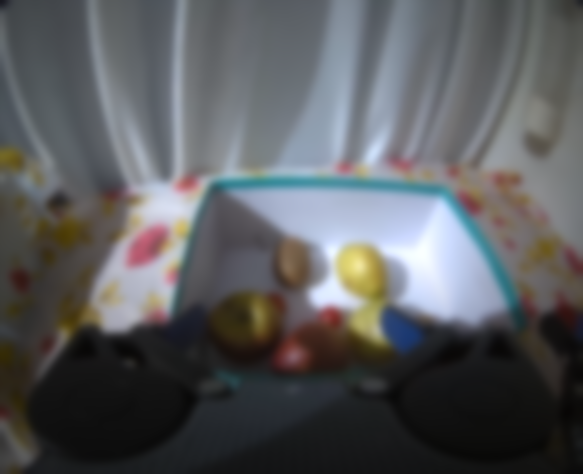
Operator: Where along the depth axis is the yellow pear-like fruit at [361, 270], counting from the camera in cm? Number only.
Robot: 27.3
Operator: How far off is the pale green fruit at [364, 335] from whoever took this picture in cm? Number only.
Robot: 22.8
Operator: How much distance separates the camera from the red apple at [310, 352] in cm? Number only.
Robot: 19.6
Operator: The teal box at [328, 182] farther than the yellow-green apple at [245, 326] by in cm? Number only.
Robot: 7.7
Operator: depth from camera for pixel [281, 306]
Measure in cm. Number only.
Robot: 27.9
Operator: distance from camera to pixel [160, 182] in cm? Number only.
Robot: 44.2
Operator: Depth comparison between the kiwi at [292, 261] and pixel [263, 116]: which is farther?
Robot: pixel [263, 116]
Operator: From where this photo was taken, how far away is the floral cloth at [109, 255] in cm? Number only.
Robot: 33.8
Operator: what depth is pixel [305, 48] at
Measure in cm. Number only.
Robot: 34.9
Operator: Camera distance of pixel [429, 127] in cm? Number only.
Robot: 49.2
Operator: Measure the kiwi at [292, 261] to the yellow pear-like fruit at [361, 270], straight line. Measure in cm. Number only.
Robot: 7.7
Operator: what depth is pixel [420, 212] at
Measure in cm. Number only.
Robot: 32.5
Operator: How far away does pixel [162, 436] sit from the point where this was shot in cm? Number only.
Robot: 4.0
